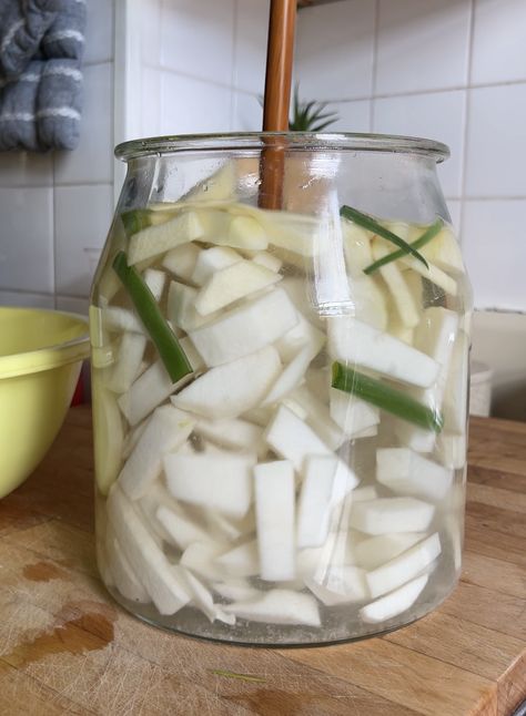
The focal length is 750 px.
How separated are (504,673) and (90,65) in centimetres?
94

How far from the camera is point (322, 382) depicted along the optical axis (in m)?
0.39

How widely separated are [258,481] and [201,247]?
13cm

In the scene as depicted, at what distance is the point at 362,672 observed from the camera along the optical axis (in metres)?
0.38

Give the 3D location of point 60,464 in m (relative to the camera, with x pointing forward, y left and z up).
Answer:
(0.71, 0.19, -0.10)

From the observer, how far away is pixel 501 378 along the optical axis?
3.52 ft

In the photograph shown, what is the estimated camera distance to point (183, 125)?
3.59ft

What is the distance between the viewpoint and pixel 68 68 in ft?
3.27

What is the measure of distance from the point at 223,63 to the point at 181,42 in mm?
91

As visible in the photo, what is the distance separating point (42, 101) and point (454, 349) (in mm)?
786

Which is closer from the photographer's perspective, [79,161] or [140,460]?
[140,460]

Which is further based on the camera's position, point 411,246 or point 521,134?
point 521,134

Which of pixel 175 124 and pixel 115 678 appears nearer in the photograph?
pixel 115 678

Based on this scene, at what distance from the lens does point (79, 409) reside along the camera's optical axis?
91cm

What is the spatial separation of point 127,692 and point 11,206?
968 millimetres

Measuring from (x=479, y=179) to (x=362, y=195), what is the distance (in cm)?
73

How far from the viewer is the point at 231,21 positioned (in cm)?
114

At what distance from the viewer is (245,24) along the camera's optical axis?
117 cm

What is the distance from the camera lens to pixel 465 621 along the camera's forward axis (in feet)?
1.42

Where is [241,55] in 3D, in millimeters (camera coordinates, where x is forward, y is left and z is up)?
(1168, 33, 468)

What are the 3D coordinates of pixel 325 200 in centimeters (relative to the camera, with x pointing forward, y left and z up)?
(40, -3, 8)
